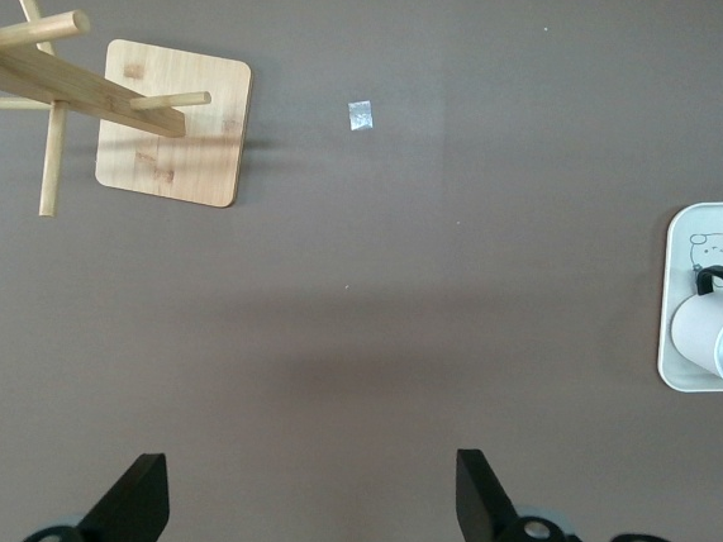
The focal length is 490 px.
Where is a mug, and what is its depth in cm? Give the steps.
Pixel: (709, 326)
Opposite edges: (709, 267), (709, 371)
Span in the image = 371 − 267 = 104 px
Real span ≈ 10.9 cm
Distance = focal length × real span / span in the image = 490 × 10.9 / 104 = 51.4 cm
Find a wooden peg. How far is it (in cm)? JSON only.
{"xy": [199, 98], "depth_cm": 38.7}
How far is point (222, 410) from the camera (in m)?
0.604
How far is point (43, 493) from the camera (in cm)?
63.2
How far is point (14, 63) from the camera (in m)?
0.277
